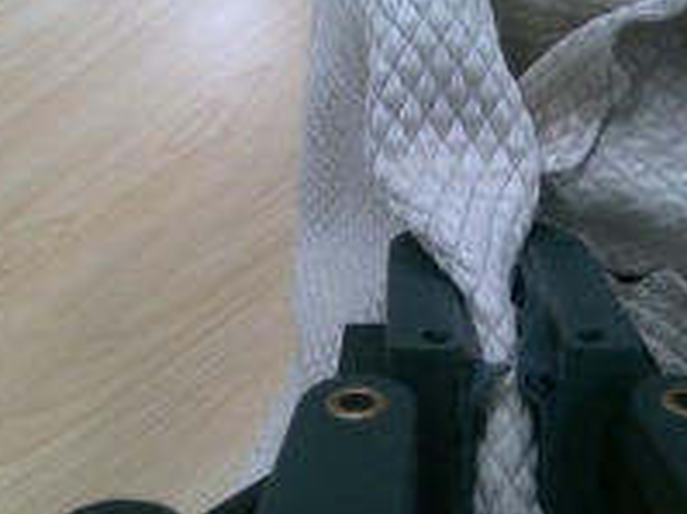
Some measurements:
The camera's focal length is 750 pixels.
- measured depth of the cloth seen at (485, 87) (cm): 9.5
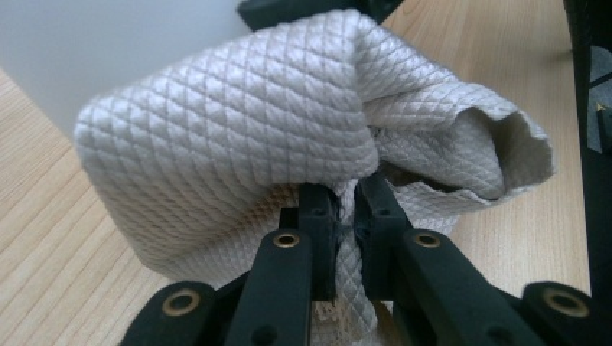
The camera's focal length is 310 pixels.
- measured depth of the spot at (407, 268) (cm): 6.6
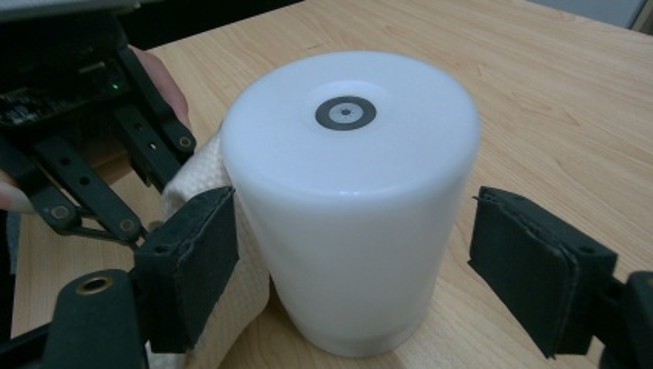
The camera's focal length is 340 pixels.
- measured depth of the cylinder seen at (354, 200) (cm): 8.9
